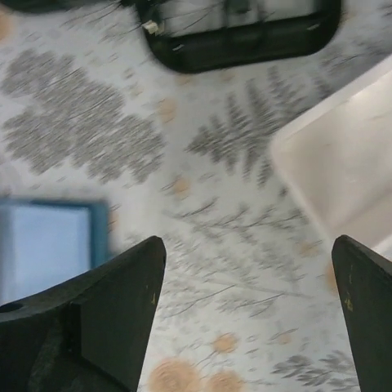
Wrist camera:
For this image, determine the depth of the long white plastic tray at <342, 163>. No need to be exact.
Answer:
26 centimeters.
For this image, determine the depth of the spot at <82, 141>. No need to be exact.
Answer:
28 centimeters.
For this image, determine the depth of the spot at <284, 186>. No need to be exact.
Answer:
27 centimeters.
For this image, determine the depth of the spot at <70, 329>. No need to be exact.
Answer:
8 centimeters.
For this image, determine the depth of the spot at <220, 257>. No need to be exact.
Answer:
28 centimeters.
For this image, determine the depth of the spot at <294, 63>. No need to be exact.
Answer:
26 centimeters.
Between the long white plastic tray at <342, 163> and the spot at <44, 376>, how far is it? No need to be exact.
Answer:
24 centimeters.
